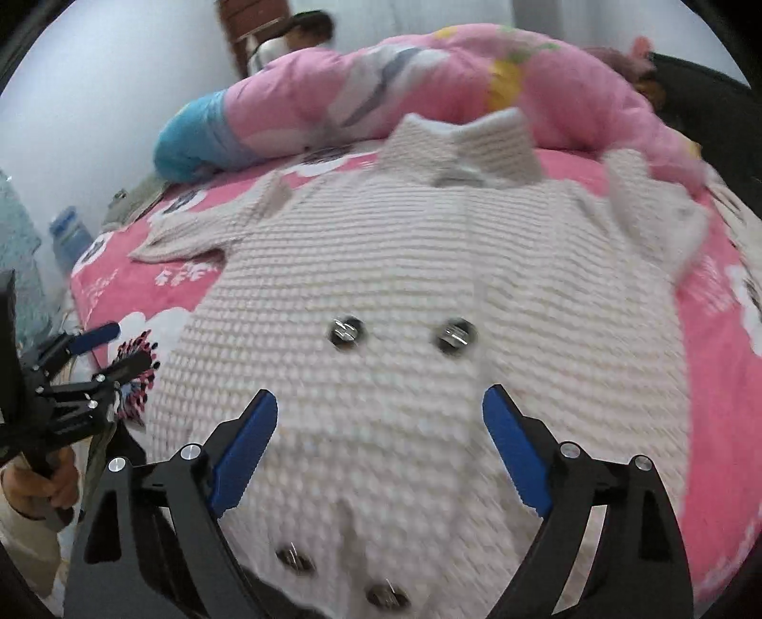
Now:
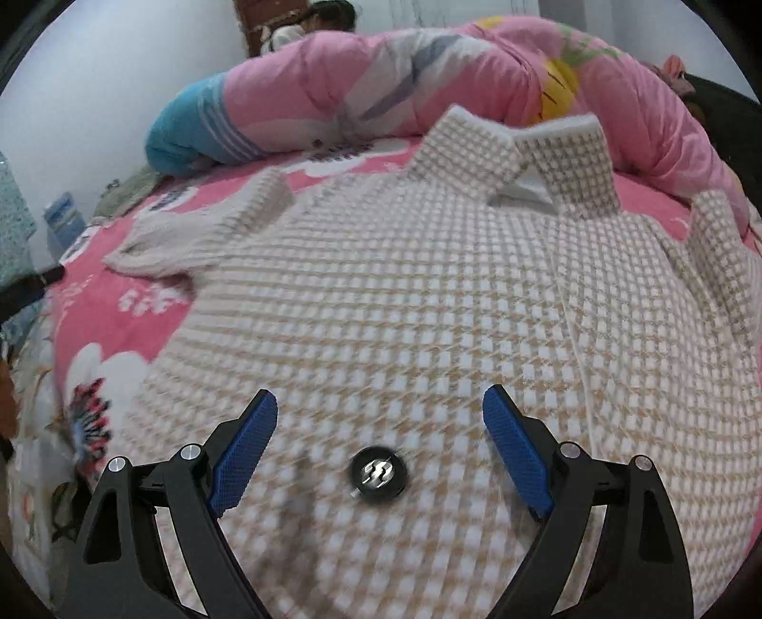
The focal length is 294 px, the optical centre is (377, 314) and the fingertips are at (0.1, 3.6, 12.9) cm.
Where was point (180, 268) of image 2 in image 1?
[212, 245]
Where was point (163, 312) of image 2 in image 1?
[198, 279]
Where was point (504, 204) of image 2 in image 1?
[448, 185]
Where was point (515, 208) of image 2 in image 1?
[456, 187]
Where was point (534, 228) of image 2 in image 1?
[464, 201]
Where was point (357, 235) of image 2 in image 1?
[337, 217]
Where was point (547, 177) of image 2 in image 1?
[480, 160]
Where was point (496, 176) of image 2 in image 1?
[440, 164]
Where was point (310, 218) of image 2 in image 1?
[302, 208]
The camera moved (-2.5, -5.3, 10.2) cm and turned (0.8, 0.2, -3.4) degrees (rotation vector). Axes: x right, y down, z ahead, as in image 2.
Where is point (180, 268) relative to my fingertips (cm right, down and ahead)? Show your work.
Same point in image 1: (212, 245)
Lens distortion: too large to triangulate
Depth by eye: about 23.5 cm
Right of the camera: about -19.1 cm
Down from the camera: about -4.5 cm
Offset = (right, down, depth) - fingertips = (-19.1, -4.5, 23.5) - (0.1, 3.6, 12.9) = (-19.2, -8.1, 10.6) cm
Is that point where the fingertips would close? no
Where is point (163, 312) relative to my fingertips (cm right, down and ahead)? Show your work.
Same point in image 1: (198, 279)
Lens distortion: too large to triangulate
Depth by eye: about 23.5 cm
Right of the camera: about -21.4 cm
Down from the camera: about -0.2 cm
Offset = (right, down, depth) - fingertips = (-21.4, -0.2, 23.5) - (0.1, 3.6, 12.9) = (-21.5, -3.8, 10.6) cm
Is that point where the fingertips would close? no
